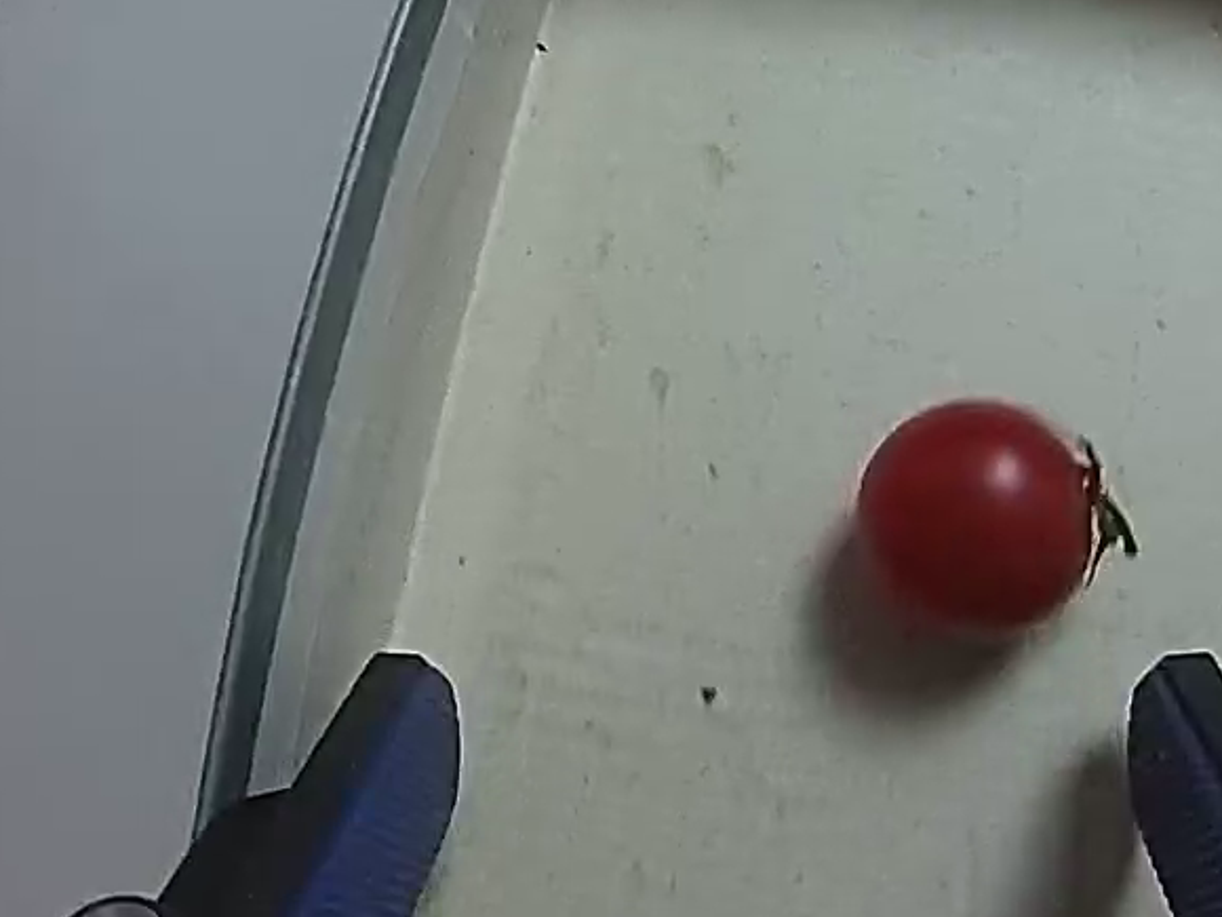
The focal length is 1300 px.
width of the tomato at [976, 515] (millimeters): 25
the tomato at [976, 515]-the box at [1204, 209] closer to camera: tomato
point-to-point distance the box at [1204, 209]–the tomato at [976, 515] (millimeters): 51
